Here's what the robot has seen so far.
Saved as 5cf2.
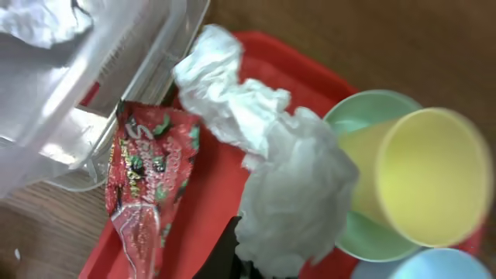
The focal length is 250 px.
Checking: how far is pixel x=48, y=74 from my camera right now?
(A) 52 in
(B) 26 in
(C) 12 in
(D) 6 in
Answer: (D) 6 in
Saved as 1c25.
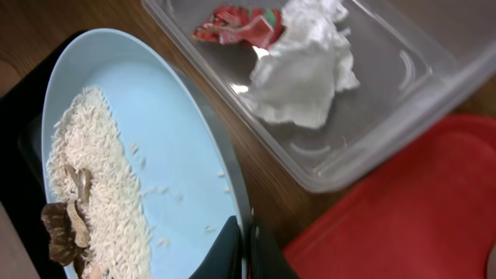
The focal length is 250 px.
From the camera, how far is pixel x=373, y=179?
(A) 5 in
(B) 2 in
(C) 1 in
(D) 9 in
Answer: (D) 9 in
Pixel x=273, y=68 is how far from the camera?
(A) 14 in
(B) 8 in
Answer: (B) 8 in
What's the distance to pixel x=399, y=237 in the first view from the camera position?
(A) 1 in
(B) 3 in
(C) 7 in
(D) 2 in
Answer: (C) 7 in
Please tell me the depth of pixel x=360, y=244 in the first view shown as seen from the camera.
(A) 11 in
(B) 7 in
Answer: (B) 7 in
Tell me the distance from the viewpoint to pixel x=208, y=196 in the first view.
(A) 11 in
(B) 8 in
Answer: (B) 8 in
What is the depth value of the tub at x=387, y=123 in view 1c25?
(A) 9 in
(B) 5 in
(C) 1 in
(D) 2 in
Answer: (A) 9 in
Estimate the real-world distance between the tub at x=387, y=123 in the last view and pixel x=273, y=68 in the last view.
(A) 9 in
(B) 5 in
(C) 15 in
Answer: (B) 5 in
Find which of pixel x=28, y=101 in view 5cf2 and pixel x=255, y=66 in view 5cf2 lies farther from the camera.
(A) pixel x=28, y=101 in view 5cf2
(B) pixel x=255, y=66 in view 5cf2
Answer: (B) pixel x=255, y=66 in view 5cf2
